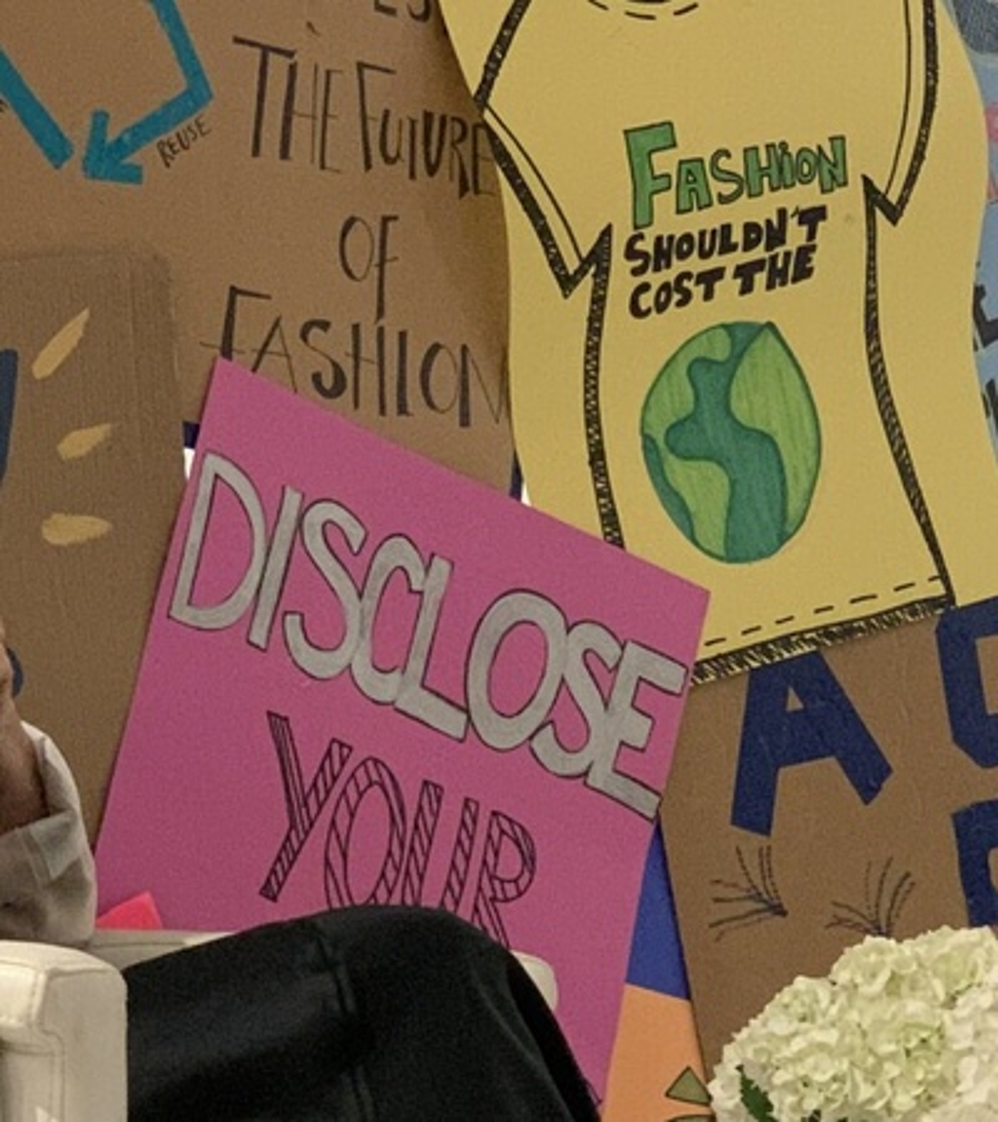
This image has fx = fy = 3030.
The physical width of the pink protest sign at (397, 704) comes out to 1.8 feet.
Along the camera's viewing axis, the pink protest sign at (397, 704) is 9.8 feet out.
